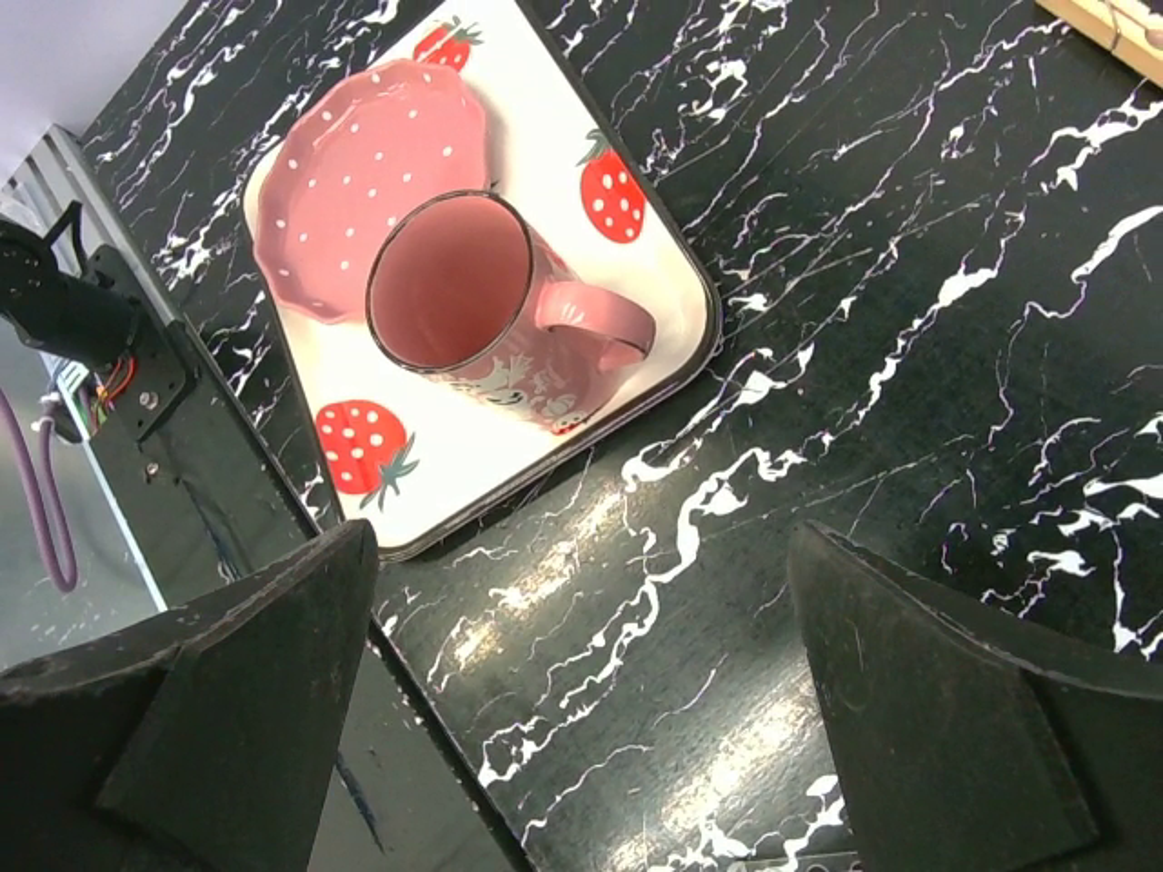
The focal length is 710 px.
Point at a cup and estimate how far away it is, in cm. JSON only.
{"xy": [478, 309], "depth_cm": 36.6}
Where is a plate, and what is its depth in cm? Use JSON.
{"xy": [397, 137], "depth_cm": 49.9}
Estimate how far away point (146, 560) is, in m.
0.516
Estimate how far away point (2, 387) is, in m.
0.642
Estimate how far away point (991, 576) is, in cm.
31.2
